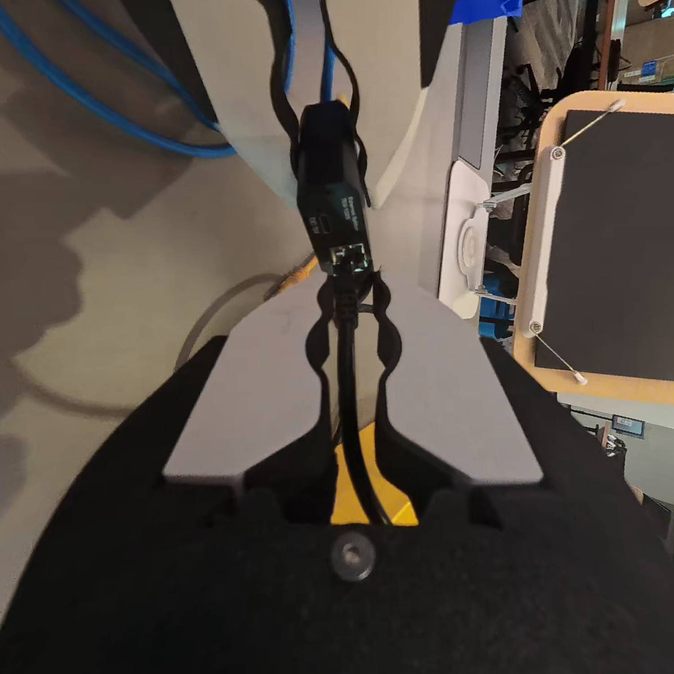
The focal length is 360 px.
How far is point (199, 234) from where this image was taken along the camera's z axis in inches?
8.66

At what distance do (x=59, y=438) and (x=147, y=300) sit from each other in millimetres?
76

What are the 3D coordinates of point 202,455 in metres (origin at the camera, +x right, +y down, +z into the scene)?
(-0.024, 0.021, 0.070)

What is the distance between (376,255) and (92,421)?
0.879ft

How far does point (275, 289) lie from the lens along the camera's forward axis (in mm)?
273

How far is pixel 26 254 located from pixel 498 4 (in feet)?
1.314

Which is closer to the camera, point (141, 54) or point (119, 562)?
point (119, 562)

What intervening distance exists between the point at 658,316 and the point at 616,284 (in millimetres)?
60

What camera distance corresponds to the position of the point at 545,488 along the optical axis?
0.204ft

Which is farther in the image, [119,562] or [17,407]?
[17,407]

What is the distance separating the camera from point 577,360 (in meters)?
0.405

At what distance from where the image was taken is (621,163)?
361 millimetres

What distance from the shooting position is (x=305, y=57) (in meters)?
0.252

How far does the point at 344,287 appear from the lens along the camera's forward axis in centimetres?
13.1

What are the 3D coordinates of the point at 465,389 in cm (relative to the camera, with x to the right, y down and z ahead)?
(2.9, 1.1, 8.0)

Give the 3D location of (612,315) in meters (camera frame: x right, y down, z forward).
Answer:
(0.312, -0.026, 0.391)

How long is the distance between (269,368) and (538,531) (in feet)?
0.194

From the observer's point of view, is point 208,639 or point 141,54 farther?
point 141,54

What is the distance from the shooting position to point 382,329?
10.1cm

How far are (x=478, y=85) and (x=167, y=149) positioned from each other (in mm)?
509

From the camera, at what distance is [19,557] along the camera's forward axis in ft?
0.612
